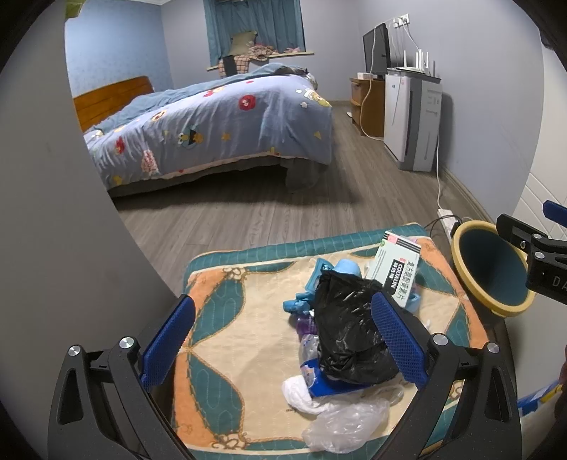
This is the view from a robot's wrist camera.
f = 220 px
(1) Now determine: the point at (x=218, y=74) or the point at (x=432, y=203), which is farther from the camera? Answer in a sentence.
Solution: Comparing the point at (x=432, y=203) and the point at (x=218, y=74), the more distant object is the point at (x=218, y=74).
(2) how far is it the point at (x=432, y=203) to the point at (x=423, y=203)
Answer in a sentence.
Solution: The vector from the point at (x=432, y=203) to the point at (x=423, y=203) has a length of 2.1 inches.
(3) Tell me the distance between the camera and the point at (x=217, y=264). Answer in a sentence.
Solution: The camera is separated from the point at (x=217, y=264) by 16.3 inches.
(4) Give me the range from the camera to the point at (x=220, y=209). Answer in a sentence.
Solution: From the lens, the point at (x=220, y=209) is about 39.7 inches away.
(5) Kindly provide the distance between the point at (x=228, y=244) and the point at (x=444, y=148). Answer in a sentence.
Solution: The distance of the point at (x=228, y=244) from the point at (x=444, y=148) is about 50.7 inches.
(6) In terms of distance to the camera, which is greater: the point at (x=228, y=244) or the point at (x=444, y=148)? Answer in a sentence.
Solution: Of the two, the point at (x=228, y=244) and the point at (x=444, y=148), the farther is the point at (x=444, y=148).
(7) How far is the point at (x=217, y=264) from the point at (x=220, y=209)? Answer in a sentence.
Solution: The Euclidean distance from the point at (x=217, y=264) to the point at (x=220, y=209) measures 25.2 inches.
